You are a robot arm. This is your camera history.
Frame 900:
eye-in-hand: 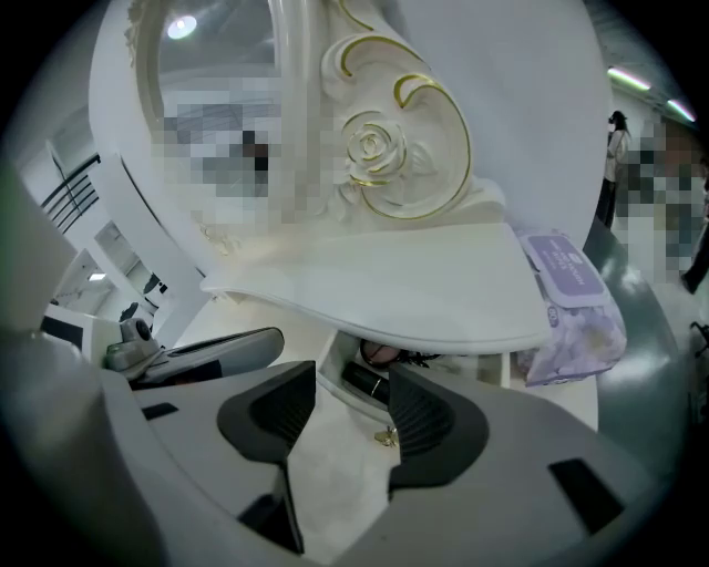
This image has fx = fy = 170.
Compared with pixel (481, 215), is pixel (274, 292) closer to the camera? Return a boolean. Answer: False
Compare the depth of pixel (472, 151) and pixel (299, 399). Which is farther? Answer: The farther one is pixel (472, 151).
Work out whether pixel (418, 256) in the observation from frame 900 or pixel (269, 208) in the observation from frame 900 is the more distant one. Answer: That would be pixel (269, 208) in the observation from frame 900.
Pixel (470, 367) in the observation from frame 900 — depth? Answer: Maybe 0.126 m.
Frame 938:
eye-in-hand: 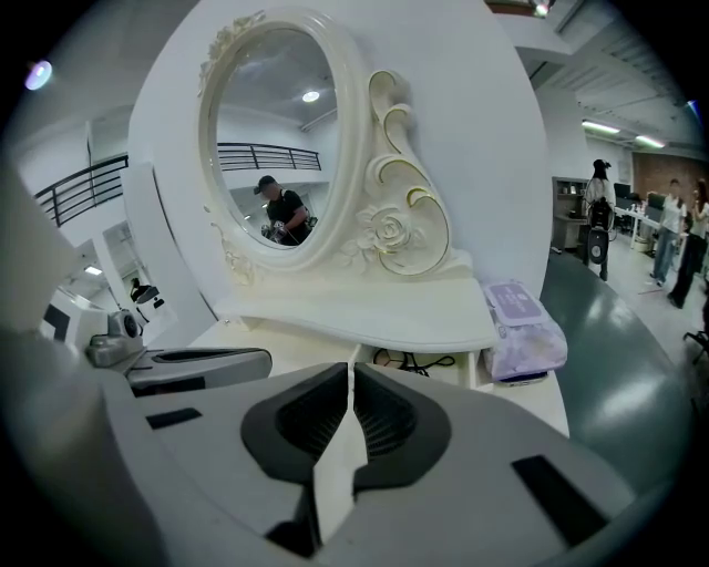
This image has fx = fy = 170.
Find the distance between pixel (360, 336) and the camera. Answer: Its depth is about 0.204 m.
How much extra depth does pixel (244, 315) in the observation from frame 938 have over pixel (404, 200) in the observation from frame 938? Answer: Just about 0.154 m.
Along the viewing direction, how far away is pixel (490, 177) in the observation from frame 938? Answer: I'd say 0.174 m.
